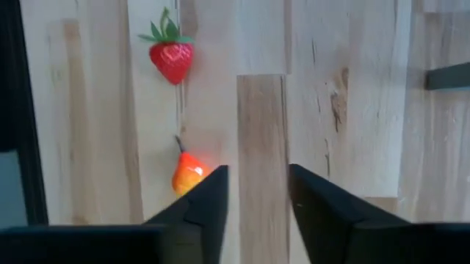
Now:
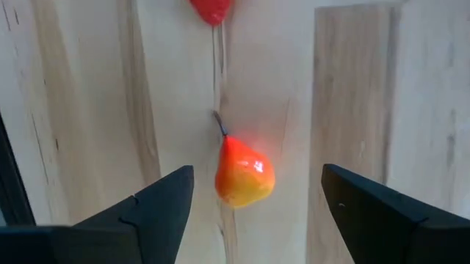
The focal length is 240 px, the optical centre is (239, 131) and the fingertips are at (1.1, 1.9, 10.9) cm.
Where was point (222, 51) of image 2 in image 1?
[181, 99]
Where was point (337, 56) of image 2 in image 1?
[252, 104]
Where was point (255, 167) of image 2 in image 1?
[197, 170]
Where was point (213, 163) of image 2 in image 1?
[172, 168]
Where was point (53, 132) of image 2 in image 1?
[71, 150]
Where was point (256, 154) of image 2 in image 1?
[200, 163]
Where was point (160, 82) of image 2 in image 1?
[143, 116]
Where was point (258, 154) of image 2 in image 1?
[201, 163]
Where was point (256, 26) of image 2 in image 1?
[202, 85]
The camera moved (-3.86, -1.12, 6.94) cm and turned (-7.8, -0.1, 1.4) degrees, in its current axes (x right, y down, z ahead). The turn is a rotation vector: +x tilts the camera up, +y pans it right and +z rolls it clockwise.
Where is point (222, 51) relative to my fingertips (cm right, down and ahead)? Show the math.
In image 1: (181, 99)
Lens distortion: small
With the camera's turn undone = (181, 99) rotated by (7.8, 0.1, -1.4) degrees = (179, 66)
Shift in x = 179 − 222 = -43 px
Pixels from centre = 179 − 239 = -60 px
Depth = (focal length × move right − pixels from centre × move ahead) / shift = (240 × (-3.86) − (-60) × 6.94) / (-43) = (-926.4 − (-416.4)) / (-43) = -510 / (-43) = 11.9 cm
Right of the camera = (x − centre x) × depth / focal length = (222 − 239) × 11.9 / 240 = -0.8 cm
Down from the camera = (y − centre y) × depth / focal length = (51 − 131) × 11.9 / 240 = -4.0 cm
Offset = (right, down, depth) − fingertips = (-0.8, -4.0, 11.9) − (1.1, 1.9, 10.9) = (-1.9, -5.9, 1.0) cm
Between the fingers? no
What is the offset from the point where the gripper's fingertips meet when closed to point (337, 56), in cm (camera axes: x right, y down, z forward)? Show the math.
In image 1: (252, 104)
Lens distortion: small
With the camera's turn undone = (252, 104) rotated by (7.8, 0.1, -1.4) degrees = (252, 70)
Shift in x = 252 − 337 = -85 px
Pixels from centre = 252 − 239 = 13 px
Depth = (focal length × move right − pixels from centre × move ahead) / shift = (240 × (-3.86) − 13 × 6.94) / (-85) = (-926.4 − 90.22) / (-85) = -1016.62 / (-85) = 12.0 cm
Right of the camera = (x − centre x) × depth / focal length = (337 − 239) × 12.0 / 240 = 4.9 cm
Down from the camera = (y − centre y) × depth / focal length = (56 − 131) × 12.0 / 240 = -3.8 cm
Offset = (right, down, depth) − fingertips = (4.9, -3.8, 12.0) − (1.1, 1.9, 10.9) = (3.8, -5.7, 1.1) cm
Between the fingers? no
